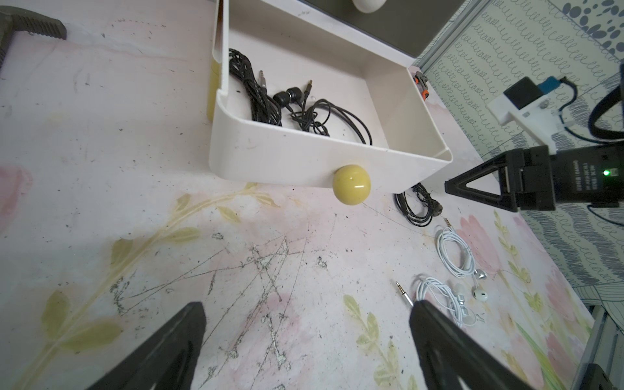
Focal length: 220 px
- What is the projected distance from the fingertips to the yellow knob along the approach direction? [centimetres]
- ~7.9 cm
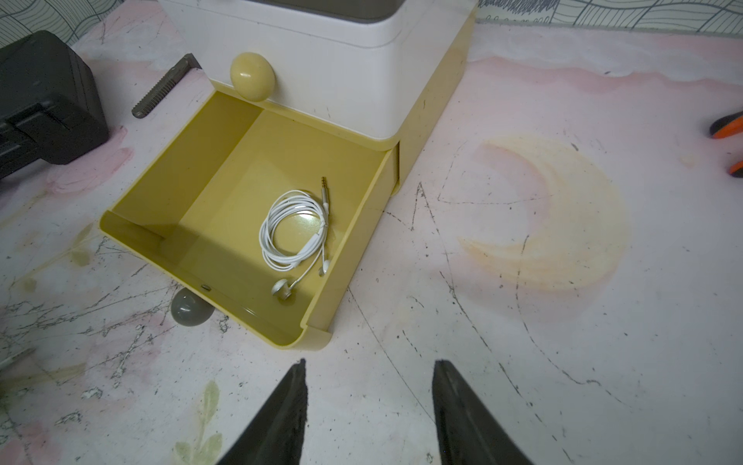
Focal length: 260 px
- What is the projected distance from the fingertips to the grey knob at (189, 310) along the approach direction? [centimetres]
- ~8.0 cm
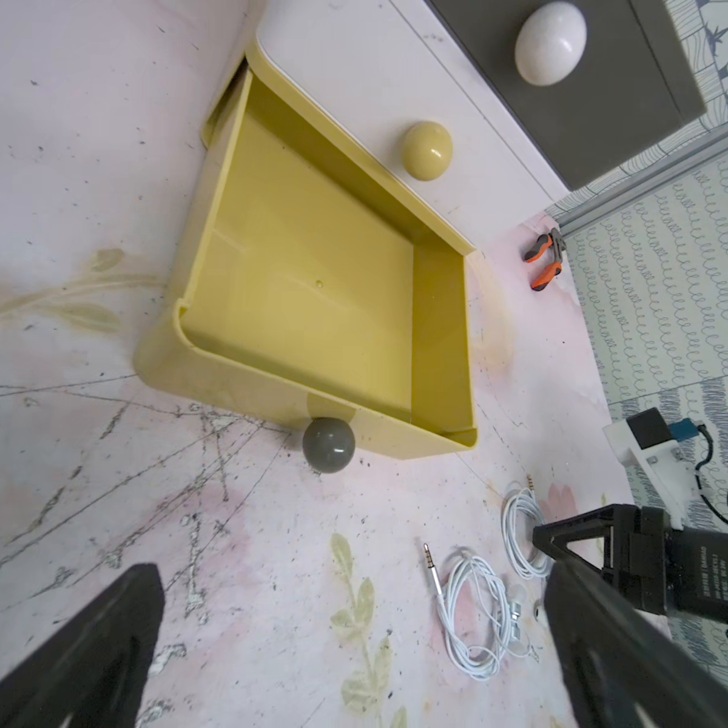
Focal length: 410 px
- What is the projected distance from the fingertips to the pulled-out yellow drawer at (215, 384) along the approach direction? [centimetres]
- ~9.9 cm
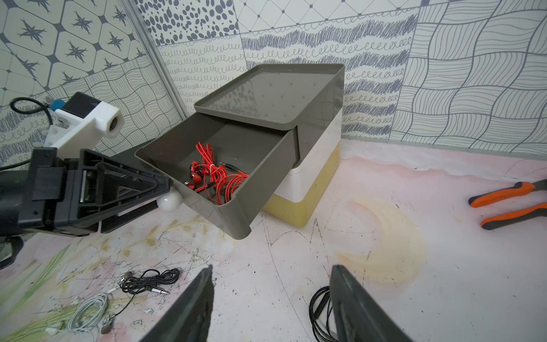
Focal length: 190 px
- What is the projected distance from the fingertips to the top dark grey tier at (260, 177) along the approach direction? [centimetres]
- ~11.9 cm
